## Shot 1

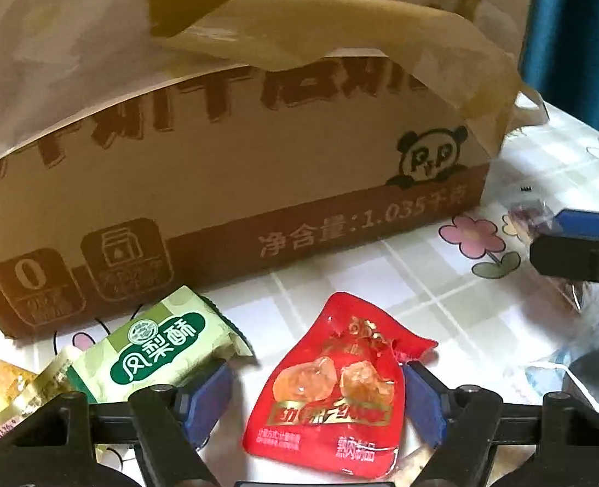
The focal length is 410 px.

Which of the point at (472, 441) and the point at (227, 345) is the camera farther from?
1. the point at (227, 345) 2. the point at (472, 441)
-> 1
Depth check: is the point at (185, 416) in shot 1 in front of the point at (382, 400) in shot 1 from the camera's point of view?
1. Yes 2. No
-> 1
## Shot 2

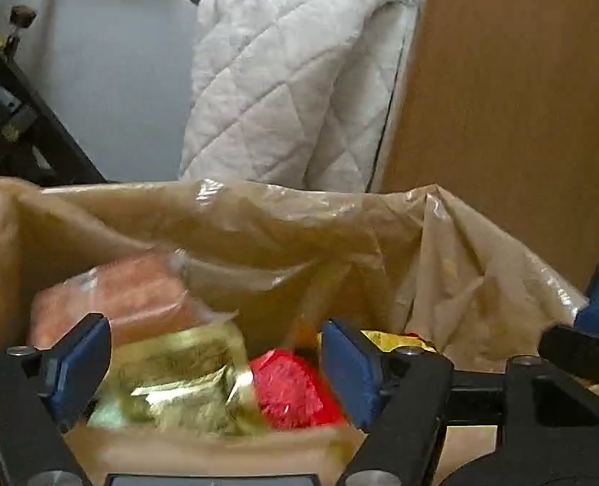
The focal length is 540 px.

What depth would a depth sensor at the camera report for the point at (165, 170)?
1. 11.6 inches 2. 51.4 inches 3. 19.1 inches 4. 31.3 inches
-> 2
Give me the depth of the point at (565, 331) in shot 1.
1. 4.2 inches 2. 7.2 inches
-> 2
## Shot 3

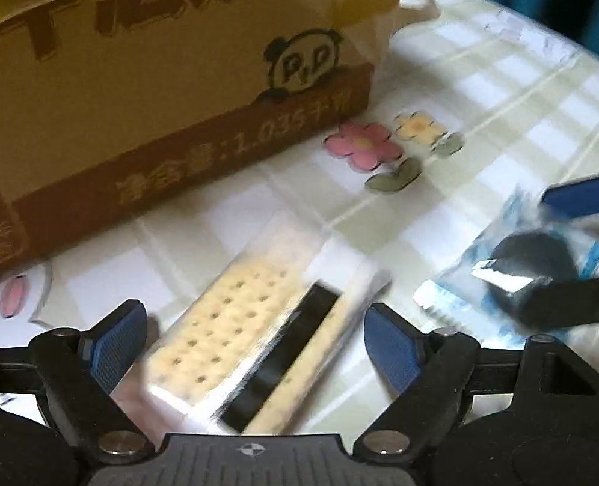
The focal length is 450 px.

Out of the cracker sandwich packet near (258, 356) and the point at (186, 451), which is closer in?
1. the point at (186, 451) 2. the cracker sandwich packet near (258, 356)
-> 1
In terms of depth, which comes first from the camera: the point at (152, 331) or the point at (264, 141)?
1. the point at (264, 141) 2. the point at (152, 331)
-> 2
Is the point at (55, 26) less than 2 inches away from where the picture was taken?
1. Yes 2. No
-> 2
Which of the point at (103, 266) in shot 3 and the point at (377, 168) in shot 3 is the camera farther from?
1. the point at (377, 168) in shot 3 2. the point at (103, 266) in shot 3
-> 1
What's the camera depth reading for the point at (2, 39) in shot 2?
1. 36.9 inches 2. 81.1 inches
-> 1
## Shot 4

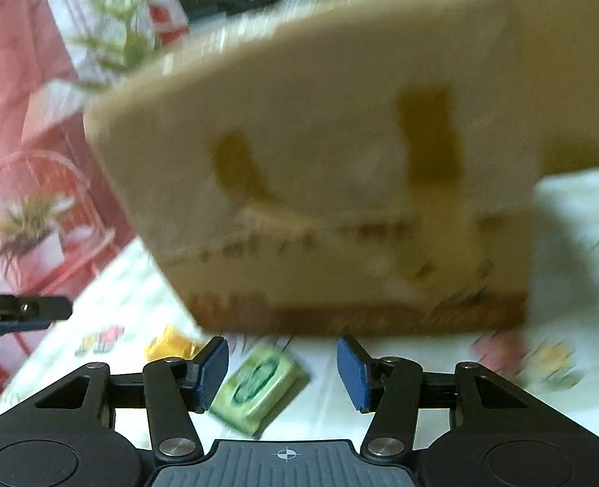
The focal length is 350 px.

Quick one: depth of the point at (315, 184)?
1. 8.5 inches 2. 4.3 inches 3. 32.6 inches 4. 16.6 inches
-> 1
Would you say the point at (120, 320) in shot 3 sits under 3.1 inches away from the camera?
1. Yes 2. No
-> 2
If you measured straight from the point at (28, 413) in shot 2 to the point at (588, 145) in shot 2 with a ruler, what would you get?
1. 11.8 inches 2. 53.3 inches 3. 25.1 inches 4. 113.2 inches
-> 3
